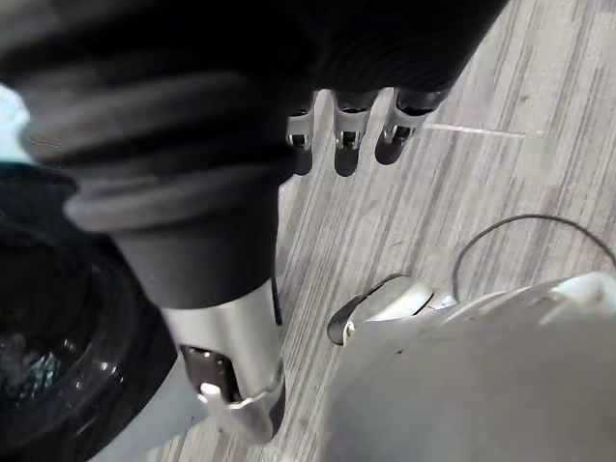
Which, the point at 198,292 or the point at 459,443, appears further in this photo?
the point at 459,443

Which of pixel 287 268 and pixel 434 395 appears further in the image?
pixel 287 268

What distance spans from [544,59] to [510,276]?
1.287ft

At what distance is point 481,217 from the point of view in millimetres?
548

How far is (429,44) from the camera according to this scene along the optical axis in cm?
6.9

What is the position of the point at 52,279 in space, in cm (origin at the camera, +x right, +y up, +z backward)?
(-32.8, -6.3, -36.3)

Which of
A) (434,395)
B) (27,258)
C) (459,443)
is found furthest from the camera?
(27,258)

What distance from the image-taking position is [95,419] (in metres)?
0.39

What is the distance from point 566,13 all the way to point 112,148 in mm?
784

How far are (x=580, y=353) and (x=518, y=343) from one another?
1.9 centimetres

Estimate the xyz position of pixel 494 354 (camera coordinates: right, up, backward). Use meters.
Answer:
(0.069, -0.046, -0.108)

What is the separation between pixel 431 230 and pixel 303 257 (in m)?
0.27

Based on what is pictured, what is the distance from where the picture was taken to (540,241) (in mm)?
513

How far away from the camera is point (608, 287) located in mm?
125

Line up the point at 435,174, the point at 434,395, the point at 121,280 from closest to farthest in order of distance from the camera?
1. the point at 434,395
2. the point at 121,280
3. the point at 435,174

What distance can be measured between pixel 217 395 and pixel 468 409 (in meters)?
0.12

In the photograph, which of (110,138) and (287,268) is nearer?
(110,138)

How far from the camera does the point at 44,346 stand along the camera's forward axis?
369 millimetres

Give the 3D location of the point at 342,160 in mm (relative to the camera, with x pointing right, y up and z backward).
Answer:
(24, 48, -205)

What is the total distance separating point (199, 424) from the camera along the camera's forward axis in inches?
28.44

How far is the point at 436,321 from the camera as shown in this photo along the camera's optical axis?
0.19 metres

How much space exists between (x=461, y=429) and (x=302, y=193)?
58.7 centimetres

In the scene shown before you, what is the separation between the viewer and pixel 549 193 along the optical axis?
51.6 cm
